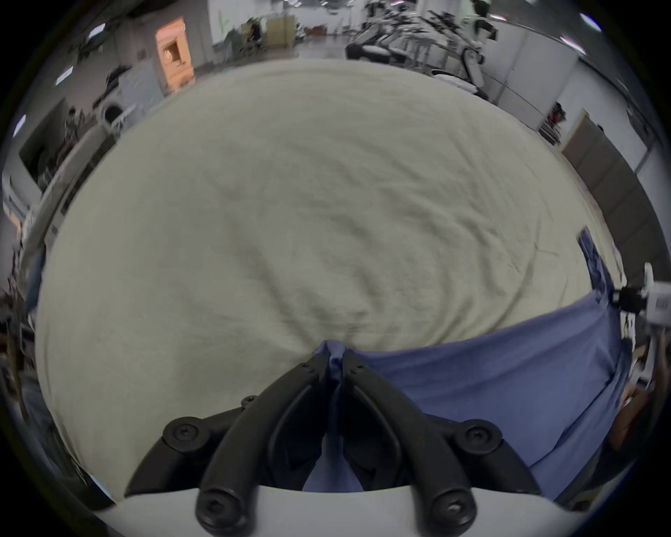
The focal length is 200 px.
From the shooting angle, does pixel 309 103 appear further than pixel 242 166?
Yes

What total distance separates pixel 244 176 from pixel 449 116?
0.37 metres

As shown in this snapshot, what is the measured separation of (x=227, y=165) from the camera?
168 millimetres

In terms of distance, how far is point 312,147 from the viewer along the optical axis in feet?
0.59

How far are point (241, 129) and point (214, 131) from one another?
0.170 feet

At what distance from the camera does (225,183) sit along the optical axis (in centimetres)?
16.2

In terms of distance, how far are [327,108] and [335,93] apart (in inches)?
3.13

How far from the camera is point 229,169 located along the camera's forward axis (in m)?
0.17

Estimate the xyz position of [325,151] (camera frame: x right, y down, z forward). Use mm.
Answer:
(-11, -120, 179)

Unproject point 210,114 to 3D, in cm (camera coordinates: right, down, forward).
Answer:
(-21.8, -27.0, 22.9)

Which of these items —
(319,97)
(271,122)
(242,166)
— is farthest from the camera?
(319,97)

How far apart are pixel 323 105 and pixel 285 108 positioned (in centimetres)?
5.5

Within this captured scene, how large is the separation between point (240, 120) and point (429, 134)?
10.35 inches

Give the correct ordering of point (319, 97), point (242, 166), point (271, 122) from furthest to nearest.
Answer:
1. point (319, 97)
2. point (271, 122)
3. point (242, 166)

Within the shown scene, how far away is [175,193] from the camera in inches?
6.14

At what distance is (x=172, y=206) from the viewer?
15.1cm

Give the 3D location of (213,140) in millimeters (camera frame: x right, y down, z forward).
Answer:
(-158, -165, 188)

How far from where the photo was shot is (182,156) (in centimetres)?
17.9

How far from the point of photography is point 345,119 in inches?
8.10

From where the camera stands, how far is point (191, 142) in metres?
0.19

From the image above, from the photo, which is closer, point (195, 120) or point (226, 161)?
point (226, 161)

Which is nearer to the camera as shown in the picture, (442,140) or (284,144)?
(284,144)

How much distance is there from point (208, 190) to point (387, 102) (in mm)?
306
